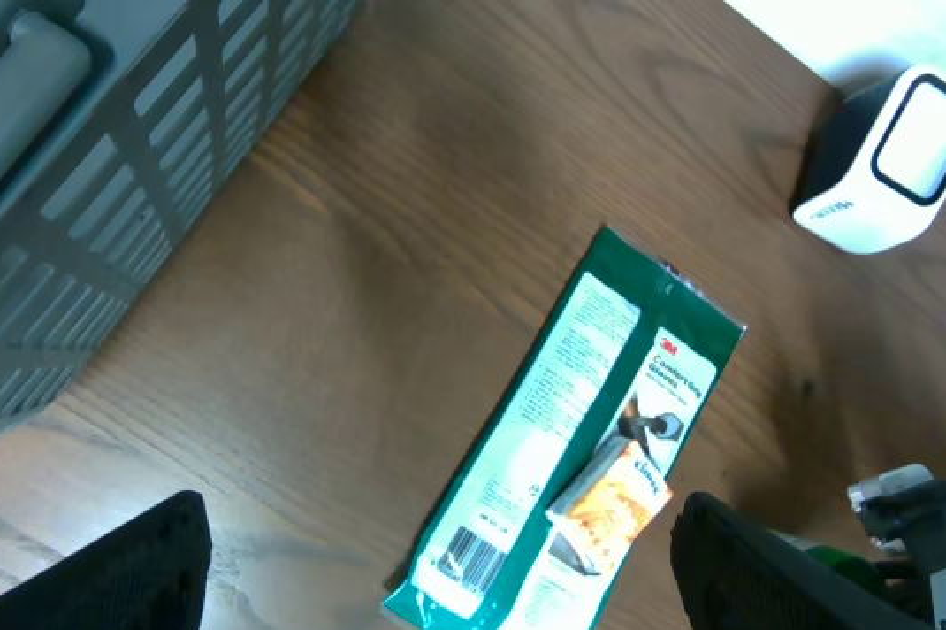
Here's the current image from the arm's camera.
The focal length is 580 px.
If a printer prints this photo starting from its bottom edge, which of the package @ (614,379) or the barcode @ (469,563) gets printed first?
the barcode

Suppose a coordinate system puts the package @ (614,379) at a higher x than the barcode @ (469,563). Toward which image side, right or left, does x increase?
right

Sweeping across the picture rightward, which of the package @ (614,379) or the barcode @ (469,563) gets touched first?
the barcode

